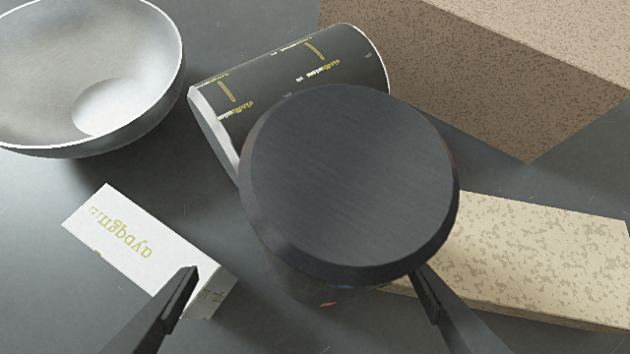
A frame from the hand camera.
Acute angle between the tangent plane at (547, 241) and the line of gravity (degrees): 90
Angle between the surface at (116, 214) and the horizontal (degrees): 0
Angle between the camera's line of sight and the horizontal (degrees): 64
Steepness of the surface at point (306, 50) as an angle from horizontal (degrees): 11
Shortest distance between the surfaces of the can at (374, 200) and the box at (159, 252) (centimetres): 1.9
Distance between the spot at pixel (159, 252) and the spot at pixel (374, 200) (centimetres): 10.9
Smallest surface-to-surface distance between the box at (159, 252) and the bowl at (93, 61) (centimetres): 3.1
